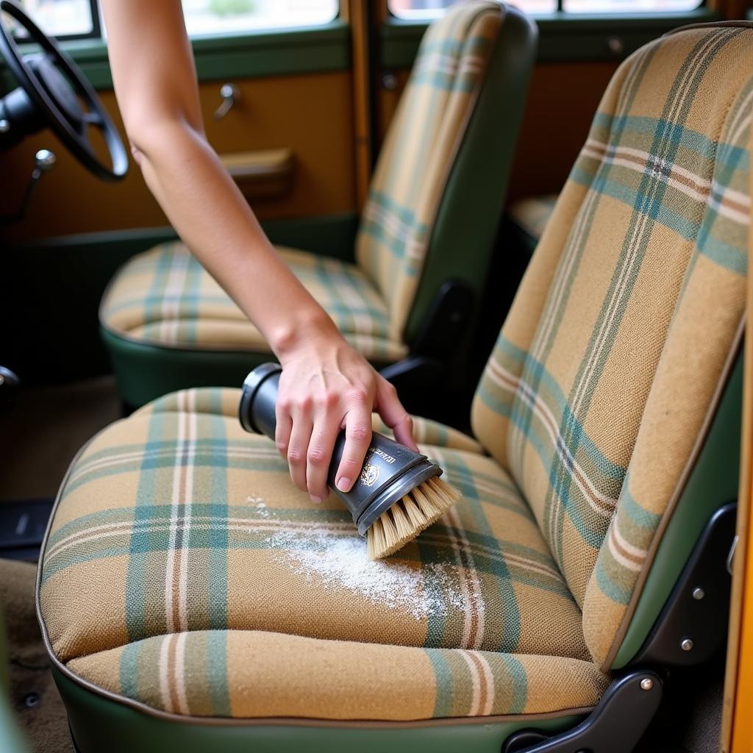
* **the scrub brush at (379, 481) aperture needed:** 6 cm
* **viewer distance to the scrub brush at (379, 481):** 112 cm
* **real length of the scrub brush at (379, 481):** 19 cm
